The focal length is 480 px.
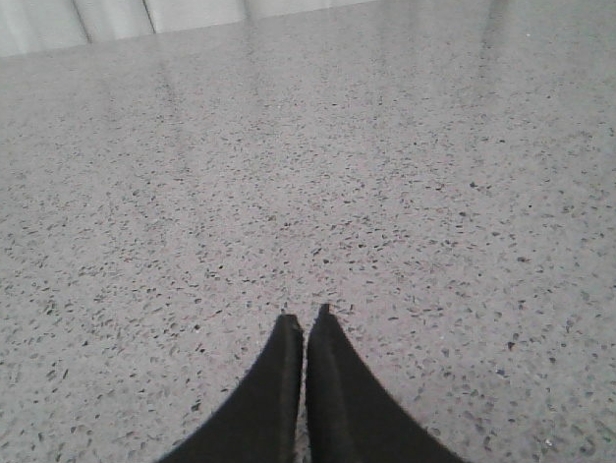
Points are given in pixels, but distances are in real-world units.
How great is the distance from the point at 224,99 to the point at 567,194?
0.779 ft

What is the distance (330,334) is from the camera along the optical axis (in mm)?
102

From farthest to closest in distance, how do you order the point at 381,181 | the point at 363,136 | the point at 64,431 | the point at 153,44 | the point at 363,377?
the point at 153,44 → the point at 363,136 → the point at 381,181 → the point at 64,431 → the point at 363,377

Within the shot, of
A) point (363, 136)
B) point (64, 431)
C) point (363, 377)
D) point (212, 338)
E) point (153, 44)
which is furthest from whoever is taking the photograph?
point (153, 44)

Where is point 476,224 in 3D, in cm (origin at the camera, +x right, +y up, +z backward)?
(7.2, 0.3, -20.8)

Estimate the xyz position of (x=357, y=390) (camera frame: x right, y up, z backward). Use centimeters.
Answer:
(0.8, -2.6, -8.2)

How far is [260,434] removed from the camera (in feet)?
0.225

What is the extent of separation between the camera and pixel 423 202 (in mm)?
224

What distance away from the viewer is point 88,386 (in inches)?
6.48

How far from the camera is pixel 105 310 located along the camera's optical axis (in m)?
0.192

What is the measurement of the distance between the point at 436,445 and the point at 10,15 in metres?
0.579

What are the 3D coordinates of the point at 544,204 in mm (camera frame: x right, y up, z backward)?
(103, 12, -213)

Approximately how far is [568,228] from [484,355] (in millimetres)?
77

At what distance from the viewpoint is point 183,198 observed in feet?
0.823

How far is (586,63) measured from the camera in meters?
0.332

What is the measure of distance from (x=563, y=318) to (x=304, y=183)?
0.133m

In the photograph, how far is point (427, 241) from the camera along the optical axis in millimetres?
202

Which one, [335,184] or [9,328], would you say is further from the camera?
[335,184]

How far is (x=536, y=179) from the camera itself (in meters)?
0.229

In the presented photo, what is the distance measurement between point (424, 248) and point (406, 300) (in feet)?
0.100

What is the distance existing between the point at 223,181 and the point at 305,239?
7.1cm

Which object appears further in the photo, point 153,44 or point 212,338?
point 153,44

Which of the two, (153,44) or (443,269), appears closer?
(443,269)
